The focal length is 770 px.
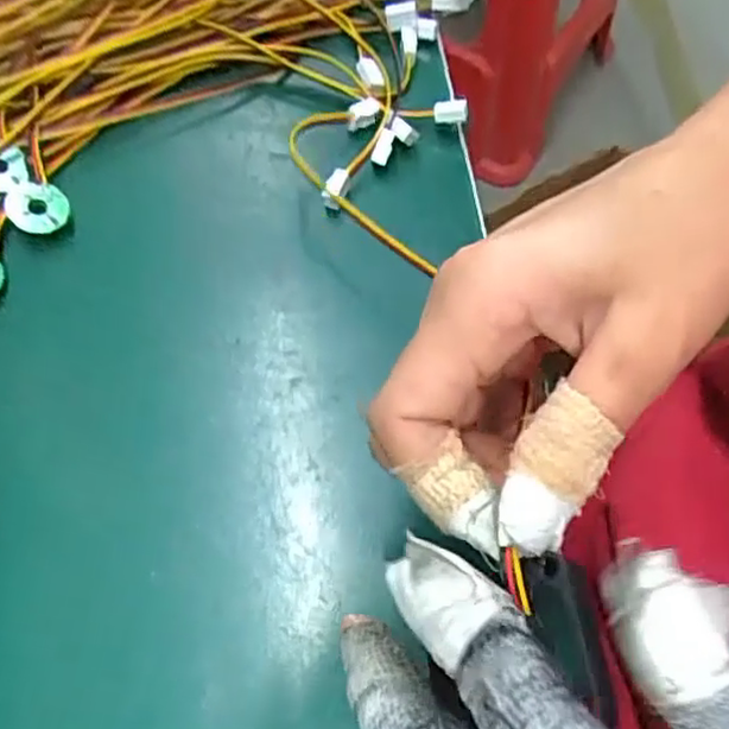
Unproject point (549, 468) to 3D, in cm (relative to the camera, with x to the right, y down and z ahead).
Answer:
(4.1, 2.3, 16.8)

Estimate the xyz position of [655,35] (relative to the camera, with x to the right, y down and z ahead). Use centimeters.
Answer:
(52.3, -57.8, 141.4)

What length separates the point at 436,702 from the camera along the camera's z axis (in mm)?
160

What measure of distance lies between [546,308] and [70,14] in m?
0.256

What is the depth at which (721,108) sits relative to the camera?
0.211 meters

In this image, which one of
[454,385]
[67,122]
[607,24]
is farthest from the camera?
[607,24]

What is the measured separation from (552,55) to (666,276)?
1204 millimetres

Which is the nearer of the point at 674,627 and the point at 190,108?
the point at 674,627

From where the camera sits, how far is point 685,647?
0.496ft

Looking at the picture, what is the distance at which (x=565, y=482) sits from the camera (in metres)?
0.168

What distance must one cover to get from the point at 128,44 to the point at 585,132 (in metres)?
1.228

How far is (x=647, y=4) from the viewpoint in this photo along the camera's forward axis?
4.459 feet

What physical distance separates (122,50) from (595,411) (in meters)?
0.260

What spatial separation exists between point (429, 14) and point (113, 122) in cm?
14.4

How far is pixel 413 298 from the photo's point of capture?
30.5cm

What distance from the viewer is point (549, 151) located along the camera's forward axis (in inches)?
54.79

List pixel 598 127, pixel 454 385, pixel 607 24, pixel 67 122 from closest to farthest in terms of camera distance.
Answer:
pixel 454 385
pixel 67 122
pixel 607 24
pixel 598 127

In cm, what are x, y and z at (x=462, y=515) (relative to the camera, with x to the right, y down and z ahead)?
(2.3, 3.5, 17.5)

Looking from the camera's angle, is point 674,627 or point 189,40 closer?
point 674,627

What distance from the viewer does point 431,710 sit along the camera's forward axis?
0.157 meters

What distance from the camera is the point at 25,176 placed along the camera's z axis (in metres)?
0.308

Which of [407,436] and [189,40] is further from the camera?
[189,40]

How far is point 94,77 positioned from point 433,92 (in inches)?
5.79
